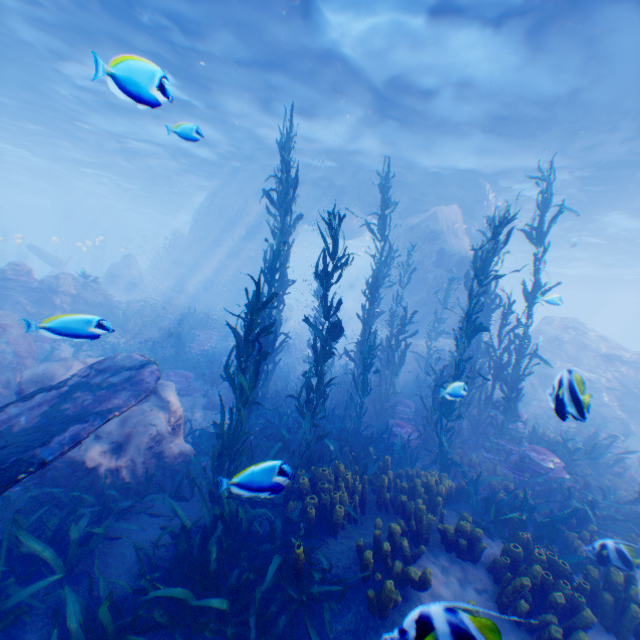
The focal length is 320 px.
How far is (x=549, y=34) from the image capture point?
29.8ft

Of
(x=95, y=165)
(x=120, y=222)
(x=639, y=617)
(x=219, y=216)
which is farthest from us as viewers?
(x=120, y=222)

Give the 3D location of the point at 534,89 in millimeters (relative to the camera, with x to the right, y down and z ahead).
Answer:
(7525, -8087, 11227)

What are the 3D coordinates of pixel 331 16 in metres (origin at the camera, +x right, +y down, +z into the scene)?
(0.35, -9.24, 9.74)

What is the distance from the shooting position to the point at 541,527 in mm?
5754

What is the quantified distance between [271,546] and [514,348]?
301 inches

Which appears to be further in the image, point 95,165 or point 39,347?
point 95,165

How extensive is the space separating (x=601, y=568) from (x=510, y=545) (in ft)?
6.99

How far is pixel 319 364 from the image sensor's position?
6348 millimetres

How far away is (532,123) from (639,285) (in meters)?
42.1

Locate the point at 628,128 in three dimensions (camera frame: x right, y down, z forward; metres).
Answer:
(11.92, -7.40, 12.36)

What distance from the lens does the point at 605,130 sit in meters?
12.7

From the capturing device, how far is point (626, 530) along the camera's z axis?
6090 mm

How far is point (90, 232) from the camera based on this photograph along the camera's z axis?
51.2m

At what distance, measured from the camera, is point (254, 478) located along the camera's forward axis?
2.78 m

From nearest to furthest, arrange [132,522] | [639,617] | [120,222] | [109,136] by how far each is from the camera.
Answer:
[639,617] → [132,522] → [109,136] → [120,222]

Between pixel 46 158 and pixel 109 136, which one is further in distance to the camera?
pixel 46 158

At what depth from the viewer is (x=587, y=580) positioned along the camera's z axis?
442cm

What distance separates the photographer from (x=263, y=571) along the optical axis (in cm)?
443

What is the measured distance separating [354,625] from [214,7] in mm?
15509

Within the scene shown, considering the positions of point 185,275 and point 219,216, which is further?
point 185,275

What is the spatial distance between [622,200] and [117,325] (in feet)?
92.1

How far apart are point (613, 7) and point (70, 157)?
36.7 m
